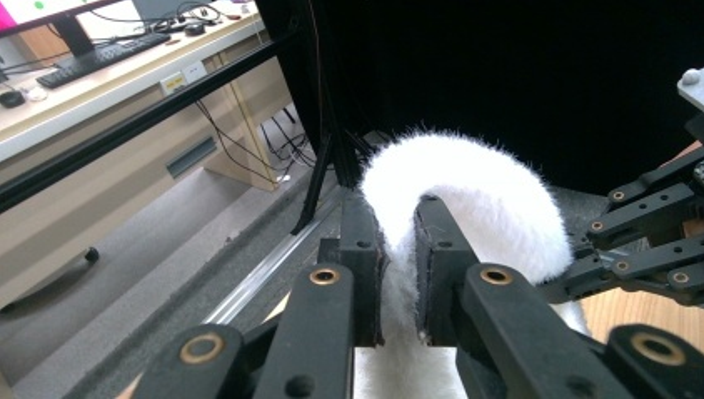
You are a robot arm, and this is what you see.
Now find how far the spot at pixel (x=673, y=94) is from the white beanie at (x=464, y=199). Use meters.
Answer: roughly 1.130 m
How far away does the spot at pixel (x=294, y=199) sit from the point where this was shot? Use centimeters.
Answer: Estimated at 165.7 cm.
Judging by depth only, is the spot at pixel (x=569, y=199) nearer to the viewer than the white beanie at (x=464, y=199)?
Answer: no
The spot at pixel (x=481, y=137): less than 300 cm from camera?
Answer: yes
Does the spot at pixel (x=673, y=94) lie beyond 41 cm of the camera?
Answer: yes
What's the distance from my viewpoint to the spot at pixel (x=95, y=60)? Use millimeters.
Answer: Around 1231 mm.
